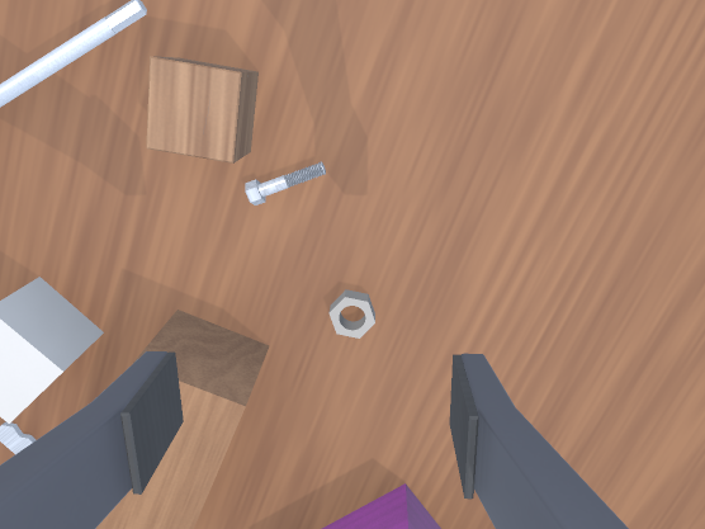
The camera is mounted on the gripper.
measured depth of the bolt at pixel x=280, y=183 (mm)	171
estimated depth of the screwdriver at pixel x=43, y=69 (mm)	160
depth reading for the nut at pixel x=353, y=326 (mm)	186
depth order the point at x=327, y=470 vs the block at pixel x=200, y=108 - farther	point at x=327, y=470
sensor-to-point at x=321, y=443 distance (mm)	205
distance from camera to the point at x=425, y=189 (mm)	175
Euclidean the nut at pixel x=353, y=326–the bolt at pixel x=280, y=183 (mm)	50
